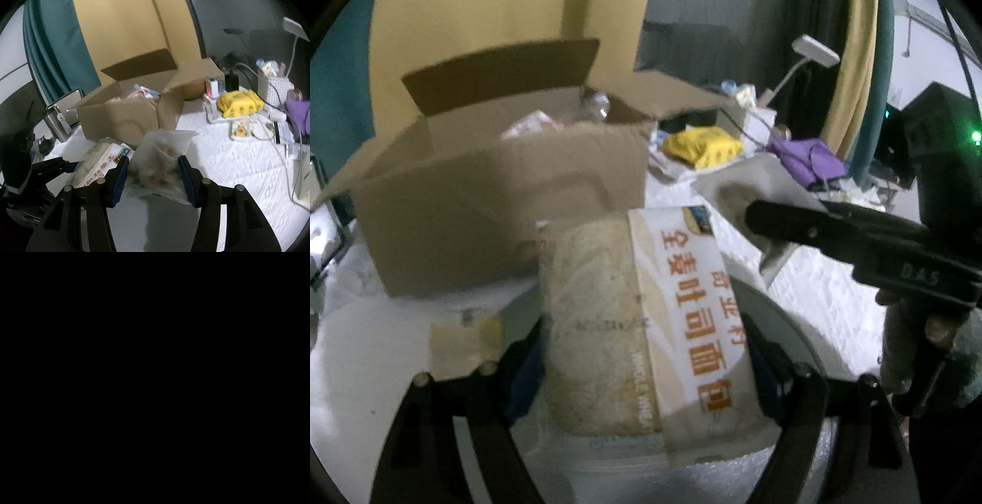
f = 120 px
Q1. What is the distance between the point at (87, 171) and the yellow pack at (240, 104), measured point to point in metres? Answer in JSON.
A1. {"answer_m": 0.343}

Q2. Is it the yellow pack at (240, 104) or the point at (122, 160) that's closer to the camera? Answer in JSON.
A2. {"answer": "point at (122, 160)"}

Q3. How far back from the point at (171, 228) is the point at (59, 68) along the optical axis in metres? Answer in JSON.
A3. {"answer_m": 0.308}

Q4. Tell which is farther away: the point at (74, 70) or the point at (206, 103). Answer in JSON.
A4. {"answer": "point at (74, 70)"}

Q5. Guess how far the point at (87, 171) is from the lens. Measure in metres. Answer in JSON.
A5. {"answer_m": 0.153}

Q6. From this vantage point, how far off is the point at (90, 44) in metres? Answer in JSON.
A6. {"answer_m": 0.354}

